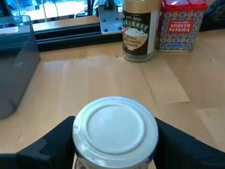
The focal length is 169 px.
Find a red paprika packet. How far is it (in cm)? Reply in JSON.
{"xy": [181, 23], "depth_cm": 28.0}
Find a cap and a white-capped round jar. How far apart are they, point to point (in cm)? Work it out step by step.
Cap: at (80, 157), depth ~ 8.2 cm
White-capped round jar: at (115, 131), depth ~ 8.7 cm
Offset in the image plane ~ 2.1 cm
Depth offset = 8.7 - 8.2 = 0.5 cm
Distance = sqrt(offset in the image plane**2 + depth offset**2) = sqrt(2.1**2 + 0.5**2) = 2.2 cm
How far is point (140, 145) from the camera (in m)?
0.081
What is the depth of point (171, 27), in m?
0.288
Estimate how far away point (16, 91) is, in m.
0.254
